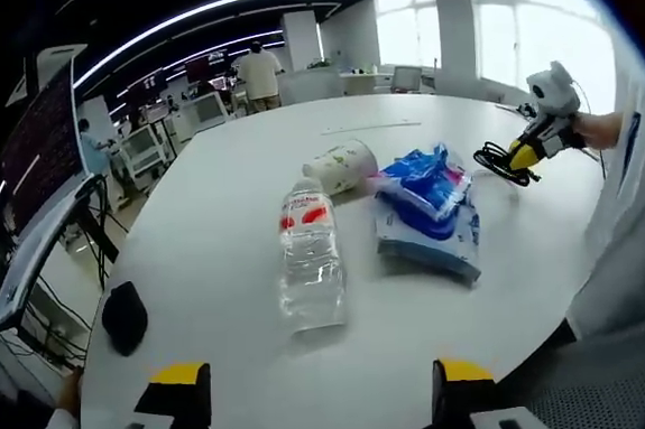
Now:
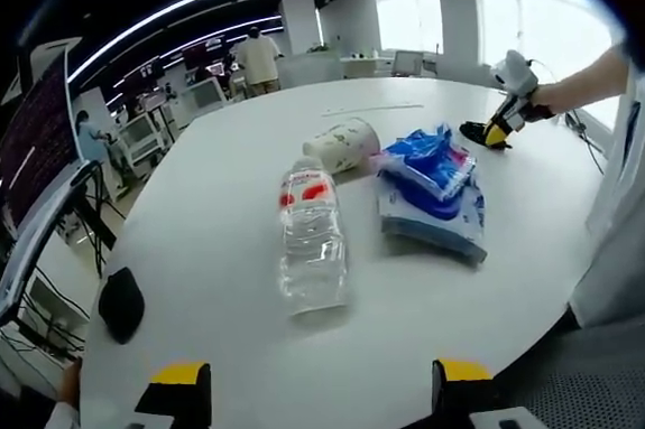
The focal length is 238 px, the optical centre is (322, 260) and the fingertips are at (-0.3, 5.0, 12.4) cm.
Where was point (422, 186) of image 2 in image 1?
[418, 207]
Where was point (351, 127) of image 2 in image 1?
[350, 148]
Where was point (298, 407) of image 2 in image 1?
[297, 419]
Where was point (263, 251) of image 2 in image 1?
[263, 270]
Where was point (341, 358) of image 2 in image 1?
[339, 374]
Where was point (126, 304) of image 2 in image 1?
[129, 317]
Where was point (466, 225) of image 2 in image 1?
[460, 245]
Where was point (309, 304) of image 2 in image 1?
[307, 322]
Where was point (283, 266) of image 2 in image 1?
[283, 285]
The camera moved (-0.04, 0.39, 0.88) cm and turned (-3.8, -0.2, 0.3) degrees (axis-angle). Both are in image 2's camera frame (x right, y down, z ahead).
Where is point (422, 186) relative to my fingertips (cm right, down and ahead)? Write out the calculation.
Match in image 1: (418, 207)
Lens distortion: small
Corrected for the turn = (418, 207) rotated by (3.8, 0.2, -0.3) degrees = (420, 190)
Parallax in y = 190 − 186 = 4 px, too small to triangulate
Depth ≈ 22.3 cm
Right of the camera ≈ 10.4 cm
Down from the camera ≈ -7.8 cm
Offset = (right, down, depth) − fingertips = (10.4, -7.8, 22.3) − (-0.3, 5.0, 12.4) = (10.7, -12.8, 9.9) cm
Is that point where the fingertips would close? no
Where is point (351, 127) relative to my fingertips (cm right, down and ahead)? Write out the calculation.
Match in image 1: (350, 148)
Lens distortion: too large to triangulate
Depth ≈ 26.4 cm
Right of the camera ≈ 3.7 cm
Down from the camera ≈ -16.8 cm
Offset = (right, down, depth) − fingertips = (3.7, -16.8, 26.4) − (-0.3, 5.0, 12.4) = (4.0, -21.8, 14.0) cm
Is that point where the fingertips would close? no
